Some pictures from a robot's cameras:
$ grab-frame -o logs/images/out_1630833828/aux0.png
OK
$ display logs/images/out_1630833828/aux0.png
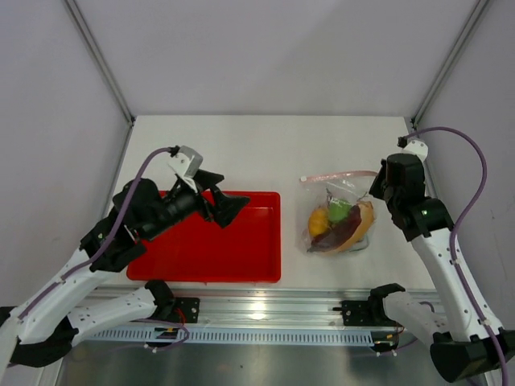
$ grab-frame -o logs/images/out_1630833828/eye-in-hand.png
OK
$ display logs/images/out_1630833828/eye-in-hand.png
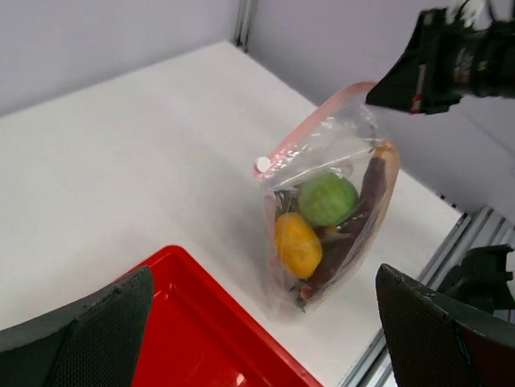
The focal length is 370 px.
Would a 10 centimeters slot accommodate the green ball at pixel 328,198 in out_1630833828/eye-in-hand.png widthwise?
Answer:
yes
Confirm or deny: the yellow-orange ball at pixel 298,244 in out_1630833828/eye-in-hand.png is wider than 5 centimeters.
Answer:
yes
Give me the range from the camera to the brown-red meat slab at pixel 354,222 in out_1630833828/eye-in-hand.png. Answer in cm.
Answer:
~45.7 centimeters
